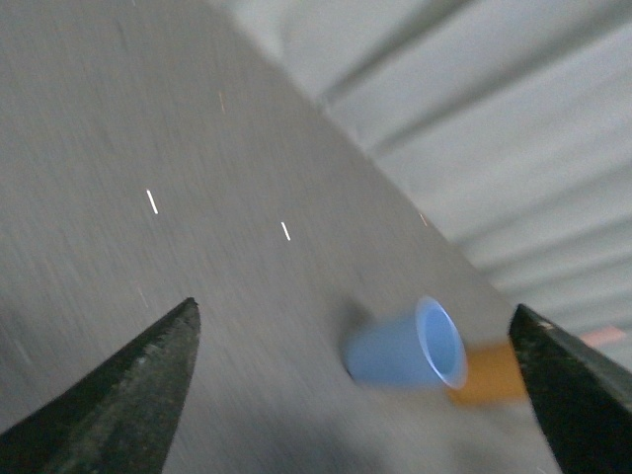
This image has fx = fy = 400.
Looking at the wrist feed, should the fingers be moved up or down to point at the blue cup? down
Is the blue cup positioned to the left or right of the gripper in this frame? right
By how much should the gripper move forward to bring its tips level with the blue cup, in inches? 6.8
